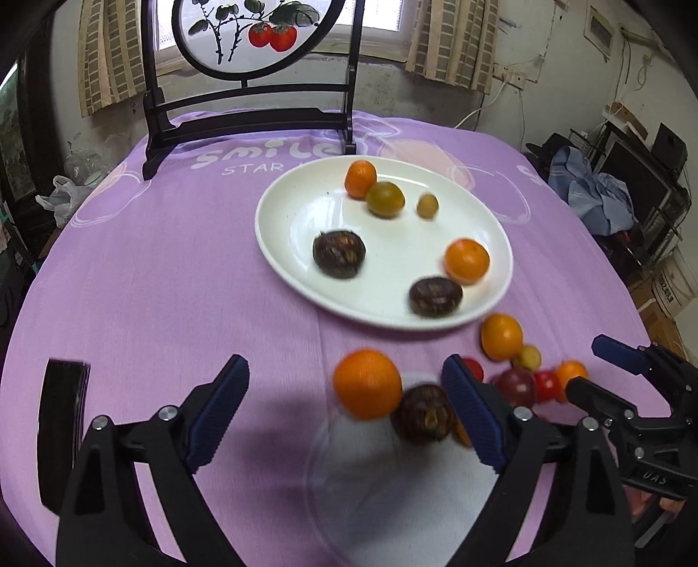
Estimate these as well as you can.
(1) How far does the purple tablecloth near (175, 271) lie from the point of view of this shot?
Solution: Measured from the camera, the purple tablecloth near (175, 271) is 9 in away.
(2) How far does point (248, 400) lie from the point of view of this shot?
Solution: Measured from the camera, point (248, 400) is 6 in away.
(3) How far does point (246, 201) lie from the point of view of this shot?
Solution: Measured from the camera, point (246, 201) is 11 in away.
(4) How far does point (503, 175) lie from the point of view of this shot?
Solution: Measured from the camera, point (503, 175) is 15 in away.
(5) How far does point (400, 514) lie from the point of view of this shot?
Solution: Measured from the camera, point (400, 514) is 5 in away.
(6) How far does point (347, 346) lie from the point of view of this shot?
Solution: Measured from the camera, point (347, 346) is 8 in away.
